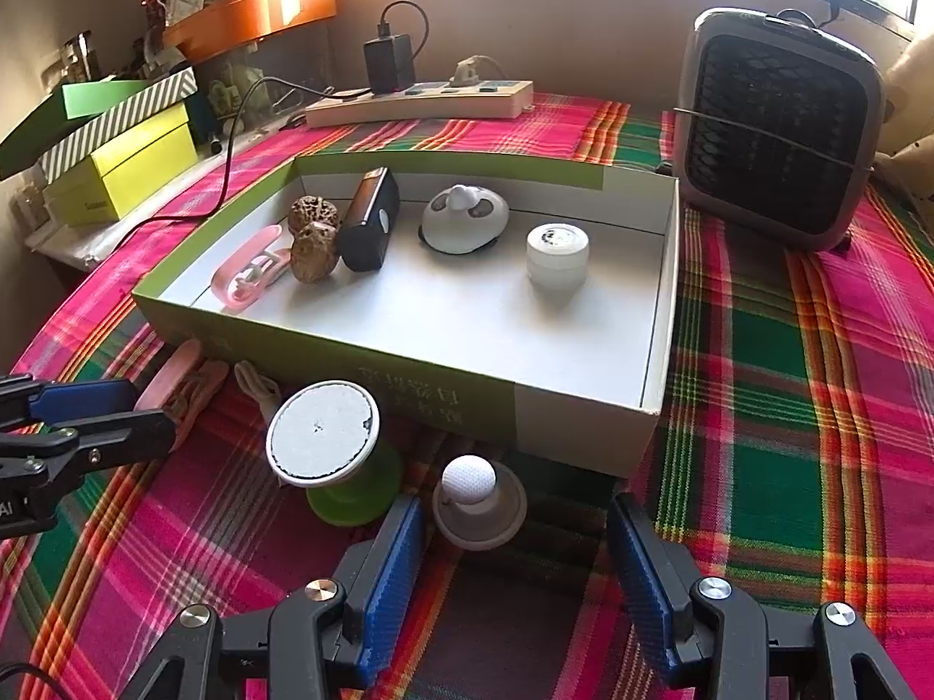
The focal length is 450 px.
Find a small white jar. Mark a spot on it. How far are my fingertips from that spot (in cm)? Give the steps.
Where the fingertips would meet: pixel (516, 514), depth ≈ 12.9 cm
Small white jar: pixel (558, 255), depth ≈ 17.4 cm
Ahead = object depth − fingertip depth = 17.4 − 12.9 = 4.5 cm
Right of the fingertips ≈ 1.7 cm
Down from the fingertips ≈ -9.2 cm
Distance = √(ahead² + right² + down²) = √(4.5² + 1.7² + (-9.2)²) = 10.4 cm
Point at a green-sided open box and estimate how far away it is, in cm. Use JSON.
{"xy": [443, 392], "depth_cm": 12.3}
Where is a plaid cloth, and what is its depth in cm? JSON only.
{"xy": [840, 427], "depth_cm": 14.0}
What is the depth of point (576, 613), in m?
0.108
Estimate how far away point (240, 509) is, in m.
0.128
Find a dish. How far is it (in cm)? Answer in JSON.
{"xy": [494, 524], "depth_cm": 11.1}
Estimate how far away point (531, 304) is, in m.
0.182
